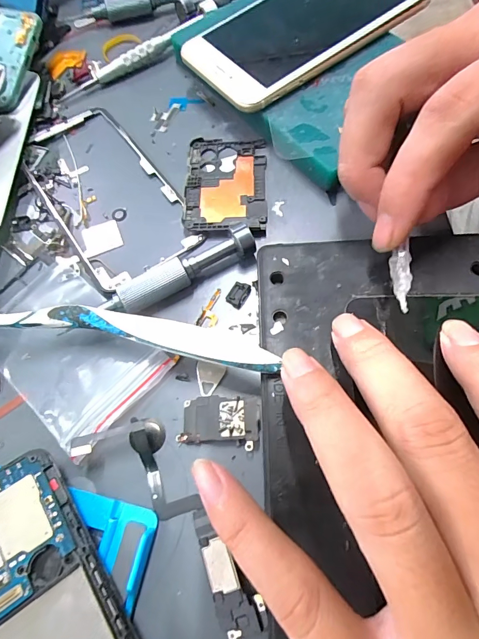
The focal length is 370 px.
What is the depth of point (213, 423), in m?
0.159
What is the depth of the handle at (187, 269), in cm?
18.7
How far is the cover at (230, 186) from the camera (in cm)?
21.9
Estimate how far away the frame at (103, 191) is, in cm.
22.3
